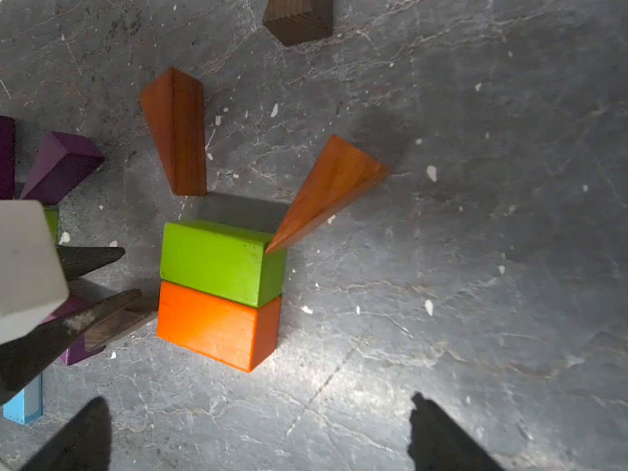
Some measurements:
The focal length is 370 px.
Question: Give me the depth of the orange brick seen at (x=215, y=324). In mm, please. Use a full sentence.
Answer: The estimated depth of the orange brick seen at (x=215, y=324) from the camera is 186 mm.

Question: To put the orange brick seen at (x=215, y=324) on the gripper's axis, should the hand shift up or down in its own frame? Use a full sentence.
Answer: In the gripper frame, pointing straight at the orange brick seen at (x=215, y=324) requires the gripper to move down.

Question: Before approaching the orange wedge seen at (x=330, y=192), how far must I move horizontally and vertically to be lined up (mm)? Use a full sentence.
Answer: To line the gripper up with the orange wedge seen at (x=330, y=192), it should move 26 mm right and 21 mm up.

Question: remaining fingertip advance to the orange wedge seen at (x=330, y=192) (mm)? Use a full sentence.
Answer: Looking down the gripper's axis, the fingertips are behind the orange wedge seen at (x=330, y=192) by 82 mm.

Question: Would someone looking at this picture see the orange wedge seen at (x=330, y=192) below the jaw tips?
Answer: No.

